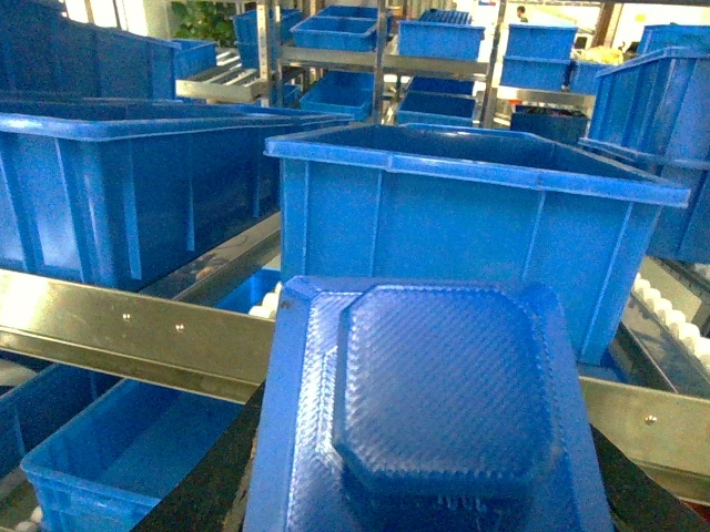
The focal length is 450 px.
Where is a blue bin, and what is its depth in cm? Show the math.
Pixel: (474, 204)
Endpoints: (282, 173), (637, 270)
Size in the image = √((637 - 282)² + (270 - 173)²) = 368 px
True size ≈ 31.6 cm
Depth = focal length · true size / size in the image = 450 · 31.6 / 368 = 38.6 cm
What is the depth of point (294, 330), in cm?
6.9
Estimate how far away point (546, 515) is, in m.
0.059
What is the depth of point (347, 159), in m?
0.371
